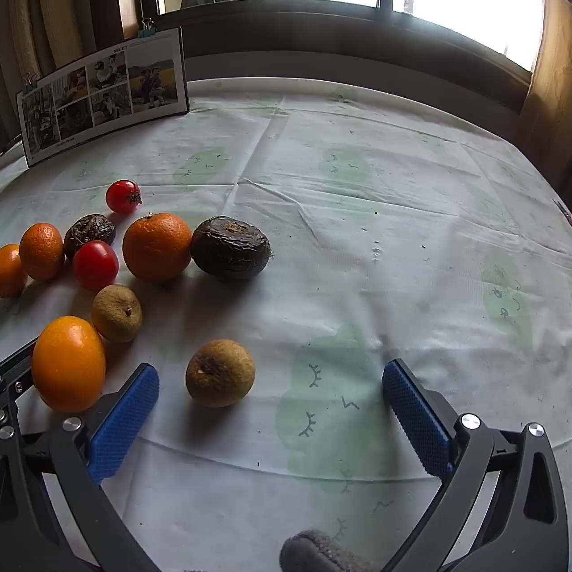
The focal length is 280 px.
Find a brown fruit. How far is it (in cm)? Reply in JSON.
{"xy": [220, 372], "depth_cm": 9.4}
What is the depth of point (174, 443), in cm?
9.5
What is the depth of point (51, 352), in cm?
8.3
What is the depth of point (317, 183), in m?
0.195
